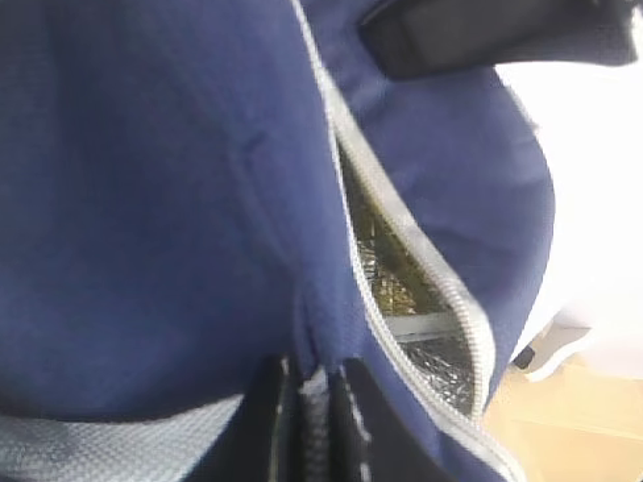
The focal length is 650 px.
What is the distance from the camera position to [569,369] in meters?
1.624

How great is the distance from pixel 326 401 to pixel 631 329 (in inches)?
56.93

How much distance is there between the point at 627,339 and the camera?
4.696ft

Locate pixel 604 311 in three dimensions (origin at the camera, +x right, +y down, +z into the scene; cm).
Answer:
(58.9, 14.7, 138.4)

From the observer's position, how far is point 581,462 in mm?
1603

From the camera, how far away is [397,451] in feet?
0.280

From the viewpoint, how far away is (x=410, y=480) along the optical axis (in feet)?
0.258

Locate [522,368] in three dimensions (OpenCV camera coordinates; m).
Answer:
(0.451, 0.286, 1.483)

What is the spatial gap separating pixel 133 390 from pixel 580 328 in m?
1.504

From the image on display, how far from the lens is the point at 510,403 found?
1.497 metres

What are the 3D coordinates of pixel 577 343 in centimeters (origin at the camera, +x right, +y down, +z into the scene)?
(56.9, 22.7, 147.4)

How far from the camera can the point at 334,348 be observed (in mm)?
110

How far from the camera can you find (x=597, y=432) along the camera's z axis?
164.7 centimetres

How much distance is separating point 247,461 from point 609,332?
4.956 feet

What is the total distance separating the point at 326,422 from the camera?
0.103m
